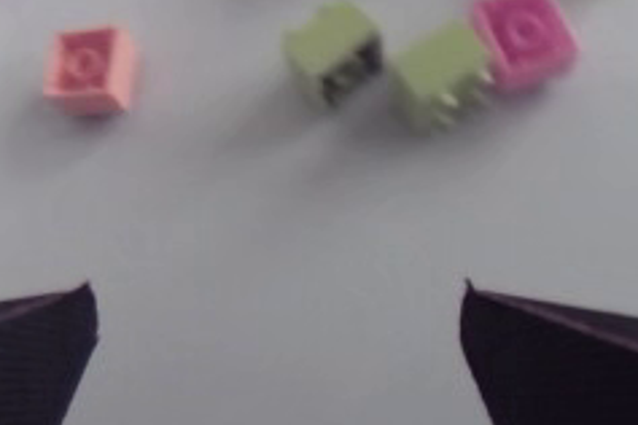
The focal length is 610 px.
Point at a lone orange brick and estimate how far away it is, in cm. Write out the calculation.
Location: (90, 71)
Endpoints: (90, 30), (90, 117)
Span in the image = 117 - 30 = 87 px
Physical span ≈ 3.7 cm
Depth = focal length × physical span / span in the image = 610 × 3.7 / 87 = 25.9 cm
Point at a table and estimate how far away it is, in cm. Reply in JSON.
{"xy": [251, 165], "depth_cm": 23.4}
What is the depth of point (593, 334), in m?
0.070
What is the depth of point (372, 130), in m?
0.229
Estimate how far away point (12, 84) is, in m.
0.276
